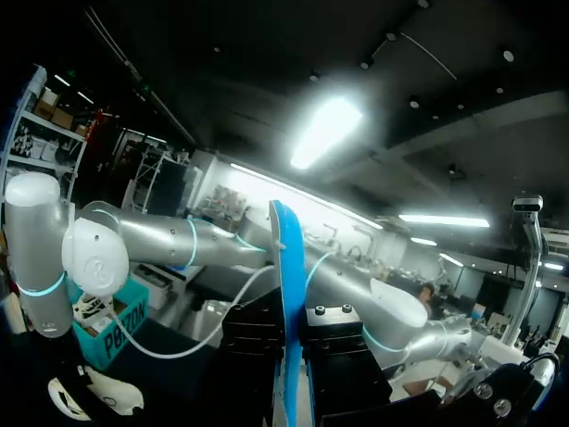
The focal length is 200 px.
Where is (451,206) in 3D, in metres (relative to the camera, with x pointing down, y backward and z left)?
(-0.208, -3.305, -3.858)

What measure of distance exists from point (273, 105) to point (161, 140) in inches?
150.47

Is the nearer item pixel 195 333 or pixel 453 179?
pixel 195 333

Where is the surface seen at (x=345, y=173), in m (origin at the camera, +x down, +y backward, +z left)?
(-0.965, -4.492, -1.453)

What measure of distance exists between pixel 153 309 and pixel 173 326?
12.86 inches

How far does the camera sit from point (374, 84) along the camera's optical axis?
1719mm

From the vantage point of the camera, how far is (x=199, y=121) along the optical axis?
4.343 m

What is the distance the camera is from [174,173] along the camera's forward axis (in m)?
1.685

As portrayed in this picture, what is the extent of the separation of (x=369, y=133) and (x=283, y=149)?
230.9 cm

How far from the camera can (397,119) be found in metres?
2.078

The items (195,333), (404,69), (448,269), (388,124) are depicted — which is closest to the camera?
(195,333)

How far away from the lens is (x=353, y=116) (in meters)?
1.745

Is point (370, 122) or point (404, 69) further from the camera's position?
point (370, 122)

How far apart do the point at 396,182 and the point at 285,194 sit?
3.091 m

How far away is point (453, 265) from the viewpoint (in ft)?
15.055

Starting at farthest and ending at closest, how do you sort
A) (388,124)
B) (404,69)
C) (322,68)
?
(388,124) → (322,68) → (404,69)

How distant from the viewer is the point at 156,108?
12.448 feet

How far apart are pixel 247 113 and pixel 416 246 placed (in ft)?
20.406

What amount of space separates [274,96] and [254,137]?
6.036 feet

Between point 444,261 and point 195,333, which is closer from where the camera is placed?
point 195,333

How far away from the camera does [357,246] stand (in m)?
5.543

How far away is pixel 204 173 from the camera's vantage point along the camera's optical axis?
5720 mm

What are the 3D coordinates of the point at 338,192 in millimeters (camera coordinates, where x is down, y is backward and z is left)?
(-637, -5639, -1604)
